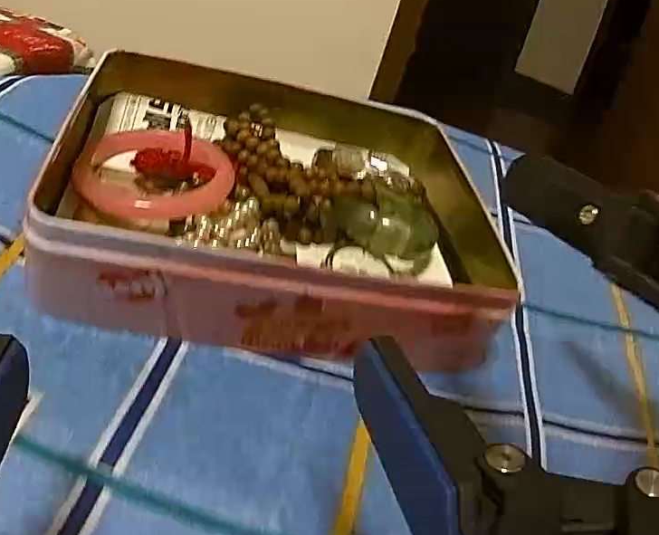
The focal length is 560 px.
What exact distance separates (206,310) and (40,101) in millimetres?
178

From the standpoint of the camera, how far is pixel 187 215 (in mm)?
239

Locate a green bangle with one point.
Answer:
[383, 222]

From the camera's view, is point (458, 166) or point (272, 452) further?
point (458, 166)

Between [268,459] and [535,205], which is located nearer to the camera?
[535,205]

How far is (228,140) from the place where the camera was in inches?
11.40

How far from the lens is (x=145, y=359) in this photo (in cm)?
19.6

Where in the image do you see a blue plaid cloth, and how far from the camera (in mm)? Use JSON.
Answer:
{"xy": [148, 534], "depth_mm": 146}

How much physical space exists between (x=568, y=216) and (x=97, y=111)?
0.811 ft

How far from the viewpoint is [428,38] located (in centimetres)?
277.4

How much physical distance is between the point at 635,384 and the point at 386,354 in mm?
226

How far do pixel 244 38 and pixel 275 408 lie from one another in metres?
1.234

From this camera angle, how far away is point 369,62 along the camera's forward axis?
4.323 feet

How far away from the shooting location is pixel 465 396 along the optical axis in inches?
9.23

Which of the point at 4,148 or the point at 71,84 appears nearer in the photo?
the point at 4,148

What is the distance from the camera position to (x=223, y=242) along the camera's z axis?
236mm

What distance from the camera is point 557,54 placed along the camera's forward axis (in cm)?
288.8

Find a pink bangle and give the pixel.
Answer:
[152,187]

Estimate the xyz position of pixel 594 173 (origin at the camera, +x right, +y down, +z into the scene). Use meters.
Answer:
(0.889, -0.272, 1.675)

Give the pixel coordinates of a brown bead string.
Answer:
(279, 167)

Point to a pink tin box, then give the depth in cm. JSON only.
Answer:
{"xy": [265, 299], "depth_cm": 19.9}

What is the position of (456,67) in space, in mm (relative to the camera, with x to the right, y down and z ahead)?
(743, -1061, 2894)
